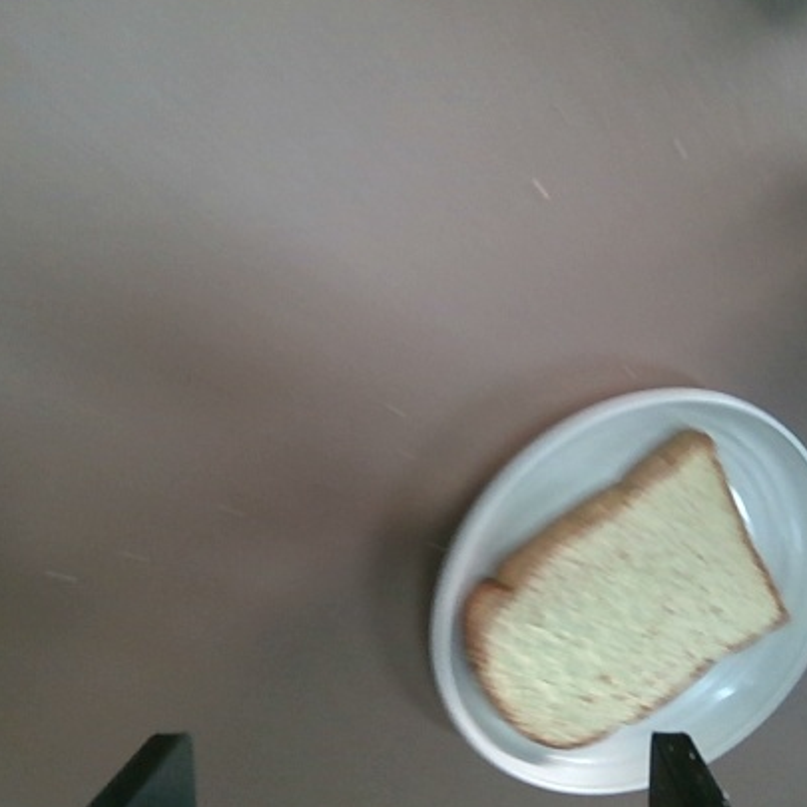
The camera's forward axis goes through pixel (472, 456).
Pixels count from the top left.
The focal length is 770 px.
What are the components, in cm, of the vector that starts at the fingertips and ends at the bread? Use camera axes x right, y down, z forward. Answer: (9.3, 0.0, 20.2)
